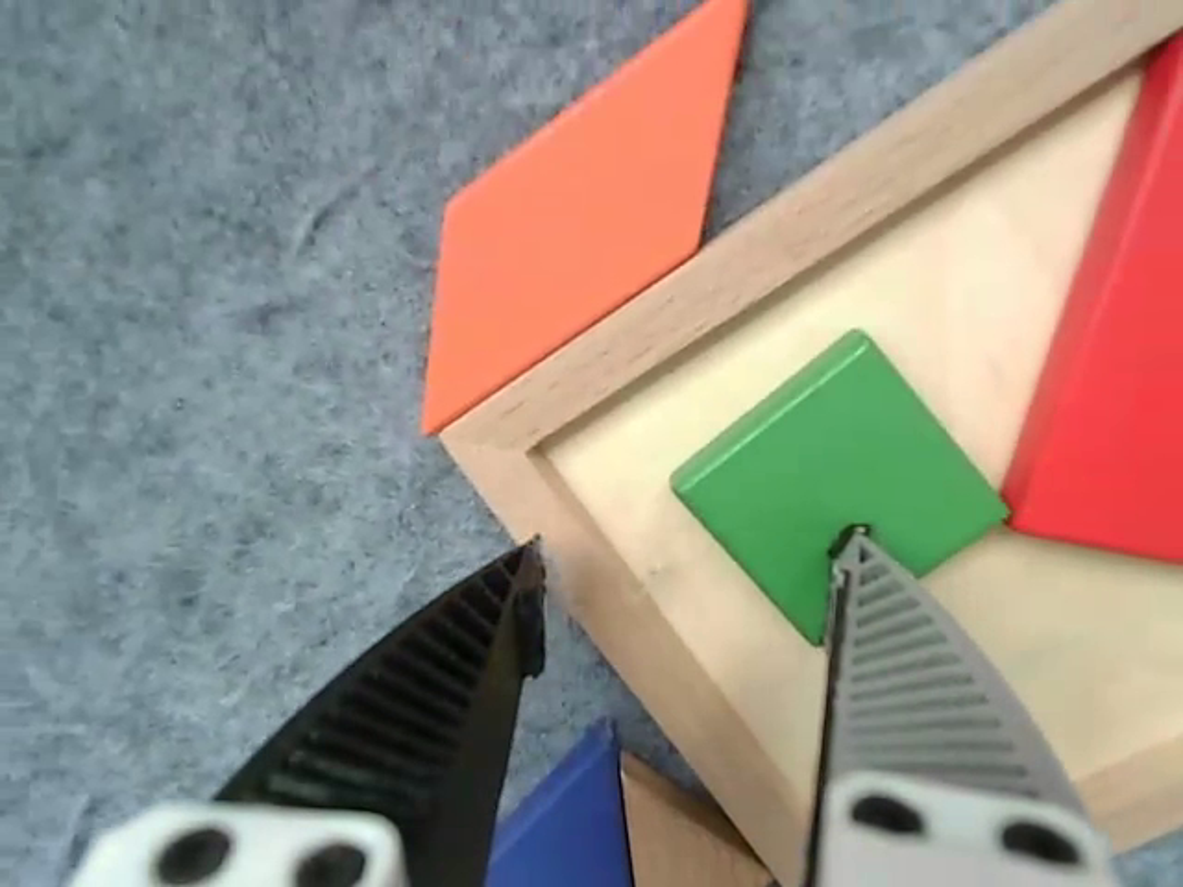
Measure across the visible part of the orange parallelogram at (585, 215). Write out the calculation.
True size ≈ 2.5 cm
Endpoints: (527, 139), (643, 290)
Size in pixels = √((643 - 527)² + (290 - 139)²) = 190 px
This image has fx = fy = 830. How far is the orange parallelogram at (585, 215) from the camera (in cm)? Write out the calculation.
Distance from the camera = focal length × true size / size in pixels = 830 × 2.5 / 190 = 10.9 cm
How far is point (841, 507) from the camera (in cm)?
12.0
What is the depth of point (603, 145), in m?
0.11
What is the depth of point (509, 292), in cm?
11.7
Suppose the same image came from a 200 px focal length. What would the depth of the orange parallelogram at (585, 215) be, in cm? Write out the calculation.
Distance from the camera = focal length × true size / size in pixels = 200 × 2.5 / 190 = 2.6 cm
